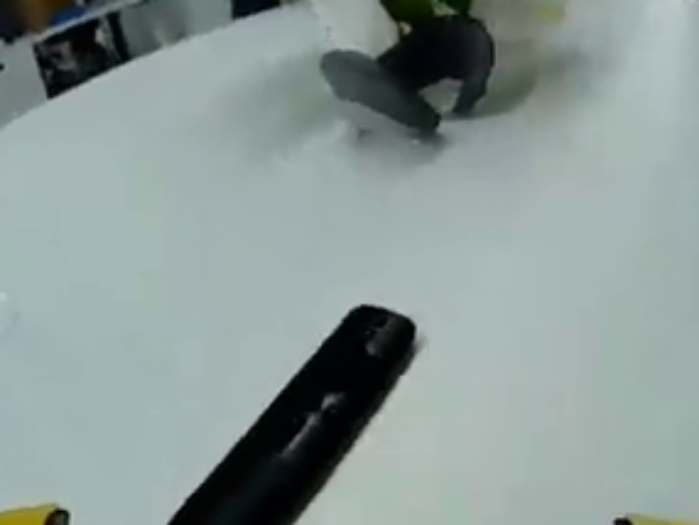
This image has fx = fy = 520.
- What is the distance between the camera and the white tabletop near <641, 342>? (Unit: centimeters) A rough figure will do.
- 24 cm
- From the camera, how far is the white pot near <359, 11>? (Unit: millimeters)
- 502 mm
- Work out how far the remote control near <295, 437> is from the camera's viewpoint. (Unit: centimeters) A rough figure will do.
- 22 cm
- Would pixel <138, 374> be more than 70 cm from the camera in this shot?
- no
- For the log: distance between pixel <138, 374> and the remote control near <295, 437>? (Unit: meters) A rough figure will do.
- 0.11 m
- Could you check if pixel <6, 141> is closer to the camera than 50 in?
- yes
